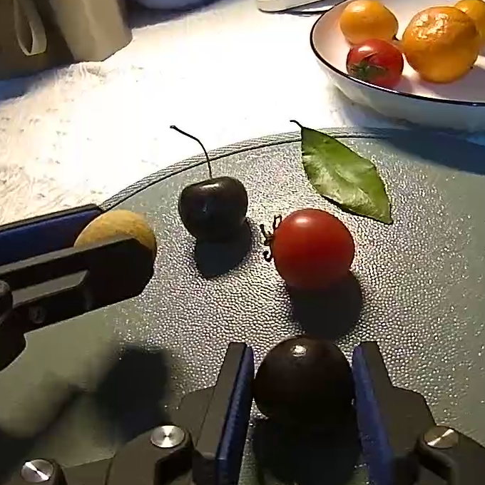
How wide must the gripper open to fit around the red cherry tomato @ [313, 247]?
~2.7 centimetres.
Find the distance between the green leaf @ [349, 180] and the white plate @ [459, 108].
~5.8 centimetres.
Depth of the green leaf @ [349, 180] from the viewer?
~18.8 centimetres.
